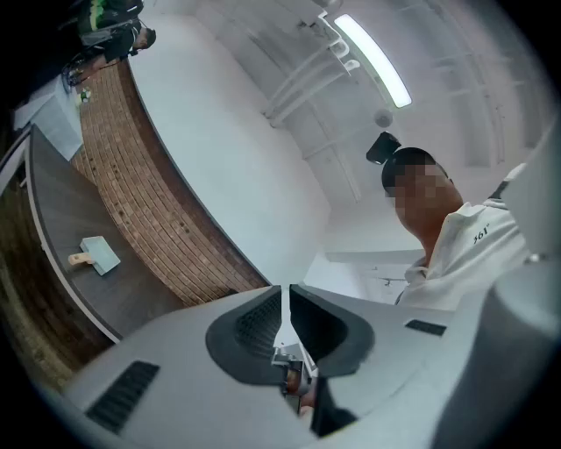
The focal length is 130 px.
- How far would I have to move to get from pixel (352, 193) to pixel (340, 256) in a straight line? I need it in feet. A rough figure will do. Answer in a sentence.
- From pixel (352, 193) to pixel (340, 256) it is 3ft.
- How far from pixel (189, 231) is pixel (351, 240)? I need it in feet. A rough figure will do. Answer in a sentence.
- Measured point to point, pixel (351, 240) and pixel (189, 231) are 6ft apart.
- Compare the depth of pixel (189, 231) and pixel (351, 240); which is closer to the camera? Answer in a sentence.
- Of pixel (189, 231) and pixel (351, 240), the lower depth value goes to pixel (189, 231).
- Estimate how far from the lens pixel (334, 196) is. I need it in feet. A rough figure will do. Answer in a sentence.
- The scene depth at pixel (334, 196) is 7ft.
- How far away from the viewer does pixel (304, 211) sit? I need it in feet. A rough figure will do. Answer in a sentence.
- The distance from the camera to pixel (304, 211) is 6ft.
